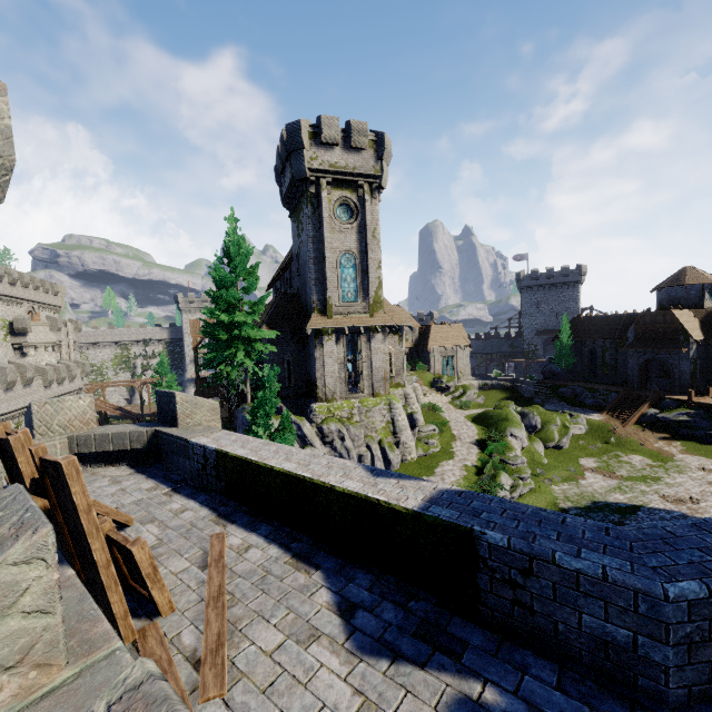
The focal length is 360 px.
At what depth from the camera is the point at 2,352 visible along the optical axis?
42.9 metres

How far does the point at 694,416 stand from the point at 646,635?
43222 millimetres

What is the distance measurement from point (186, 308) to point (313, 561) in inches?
3170

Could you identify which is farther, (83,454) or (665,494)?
(665,494)

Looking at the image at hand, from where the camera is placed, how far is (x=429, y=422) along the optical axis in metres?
34.2

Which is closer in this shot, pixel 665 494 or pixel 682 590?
pixel 682 590

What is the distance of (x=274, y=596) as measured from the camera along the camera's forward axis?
4582 mm

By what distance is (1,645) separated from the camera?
229 centimetres

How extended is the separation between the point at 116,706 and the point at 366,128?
30.6 meters

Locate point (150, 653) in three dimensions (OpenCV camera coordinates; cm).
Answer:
(-218, 315, 377)

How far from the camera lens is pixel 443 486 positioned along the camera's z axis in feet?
17.0

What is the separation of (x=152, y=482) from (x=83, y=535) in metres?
5.57

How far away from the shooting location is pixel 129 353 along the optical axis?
249ft

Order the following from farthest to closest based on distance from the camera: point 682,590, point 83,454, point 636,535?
point 83,454
point 636,535
point 682,590

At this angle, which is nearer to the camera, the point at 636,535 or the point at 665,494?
the point at 636,535

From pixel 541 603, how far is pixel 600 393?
156 ft

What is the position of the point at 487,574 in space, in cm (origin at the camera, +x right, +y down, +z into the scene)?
(147, 243, 396)

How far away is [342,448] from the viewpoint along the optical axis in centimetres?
2452

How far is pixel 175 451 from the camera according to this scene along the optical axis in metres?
8.96

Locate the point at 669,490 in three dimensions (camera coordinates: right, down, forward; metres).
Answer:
(22.40, 9.59, 25.47)

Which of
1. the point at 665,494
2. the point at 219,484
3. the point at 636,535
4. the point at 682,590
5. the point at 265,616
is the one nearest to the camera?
the point at 682,590

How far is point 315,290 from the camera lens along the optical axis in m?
26.4

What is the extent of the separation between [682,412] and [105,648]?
46251 mm
